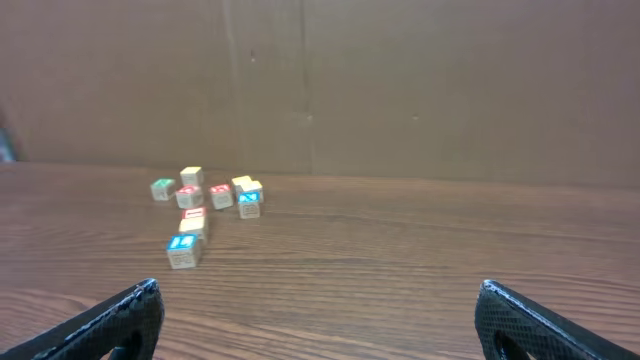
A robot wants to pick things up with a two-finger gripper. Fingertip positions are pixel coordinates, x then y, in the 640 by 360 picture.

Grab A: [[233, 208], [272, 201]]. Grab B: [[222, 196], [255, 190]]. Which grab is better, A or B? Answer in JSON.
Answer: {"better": "A", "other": "off_balance"}

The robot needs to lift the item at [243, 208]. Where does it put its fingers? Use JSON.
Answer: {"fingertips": [[235, 203], [269, 197]]}

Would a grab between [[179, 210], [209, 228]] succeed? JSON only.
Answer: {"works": false, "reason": "finger_hits_object"}

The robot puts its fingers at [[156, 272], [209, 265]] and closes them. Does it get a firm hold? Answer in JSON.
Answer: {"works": false, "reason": "slips"}

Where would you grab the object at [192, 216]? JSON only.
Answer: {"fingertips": [[162, 250], [219, 247]]}

